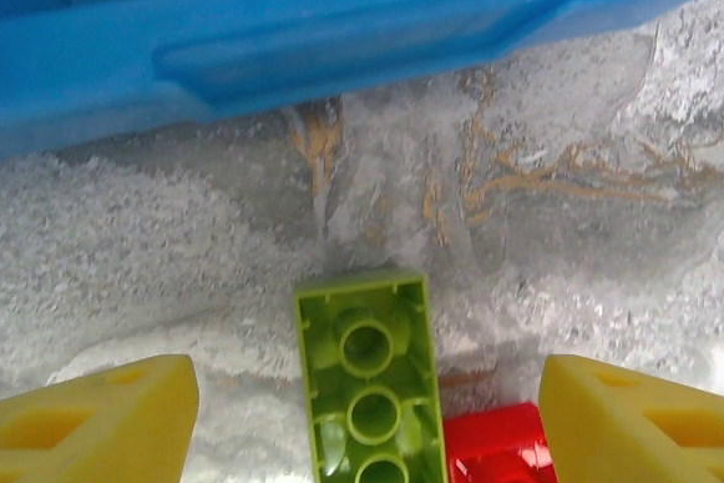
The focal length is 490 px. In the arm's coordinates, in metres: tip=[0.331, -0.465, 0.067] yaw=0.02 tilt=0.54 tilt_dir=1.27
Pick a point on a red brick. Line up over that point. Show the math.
Red brick: at (499, 461)
Going straight down, the gripper lands at: (350, 352)
Gap right in the image ~ 0.037 m
Gap up in the image ~ -0.028 m
Image right, in the arm's axes = (cos(yaw), sin(yaw)) = (cos(0.02), sin(0.02)) = (1.000, 0.020)
Image up, in the arm's axes = (-sin(yaw), cos(yaw)) = (-0.020, 1.000)
Move = gap right * image right + gap up * image up = 0.037 * (1.000, 0.020) + (-0.028) * (-0.020, 1.000) = (0.038, -0.027) m
Goal = tip + move = (0.331, -0.465) + (0.038, -0.027) = (0.369, -0.492) m
Length of the move = sqrt(0.038**2 + (-0.027)**2) = 0.047 m
Lined up before moving (within 0.02 m)? 0.047 >= 0.02, so no
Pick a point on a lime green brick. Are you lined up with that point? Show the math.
Lime green brick: at (366, 398)
Going straight down, the gripper lands at: (350, 352)
Gap right in the image ~ 0.005 m
Gap up in the image ~ -0.012 m
Image right, in the arm's axes = (cos(yaw), sin(yaw)) = (cos(0.02), sin(0.02)) = (1.000, 0.020)
Image up, in the arm's axes = (-sin(yaw), cos(yaw)) = (-0.020, 1.000)
Move = gap right * image right + gap up * image up = 0.005 * (1.000, 0.020) + (-0.012) * (-0.020, 1.000) = (0.005, -0.012) m
Goal = tip + move = (0.331, -0.465) + (0.005, -0.012) = (0.336, -0.477) m
Length of the move = sqrt(0.005**2 + (-0.012)**2) = 0.013 m
Lined up (within 0.02 m)? 0.013 < 0.02, so yes
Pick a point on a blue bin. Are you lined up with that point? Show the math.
Blue bin: at (332, 40)
Going straight down, the gripper lands at: (350, 352)
Gap right in the image ~ -0.008 m
Gap up in the image ~ 0.061 m
Image right, in the arm's axes = (cos(yaw), sin(yaw)) = (cos(0.02), sin(0.02)) = (1.000, 0.020)
Image up, in the arm's axes = (-sin(yaw), cos(yaw)) = (-0.020, 1.000)
Move = gap right * image right + gap up * image up = -0.008 * (1.000, 0.020) + 0.061 * (-0.020, 1.000) = (-0.009, 0.061) m
Goal = tip + move = (0.331, -0.465) + (-0.009, 0.061) = (0.322, -0.404) m
Length of the move = sqrt((-0.009)**2 + 0.061**2) = 0.062 m
Lined up (within 0.02 m)? 0.062 >= 0.02, so no
